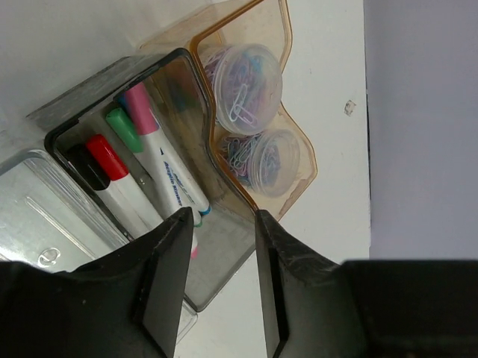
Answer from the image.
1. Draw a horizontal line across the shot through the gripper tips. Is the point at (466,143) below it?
no
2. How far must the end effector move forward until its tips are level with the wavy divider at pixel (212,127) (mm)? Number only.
61
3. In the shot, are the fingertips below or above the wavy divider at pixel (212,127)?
below
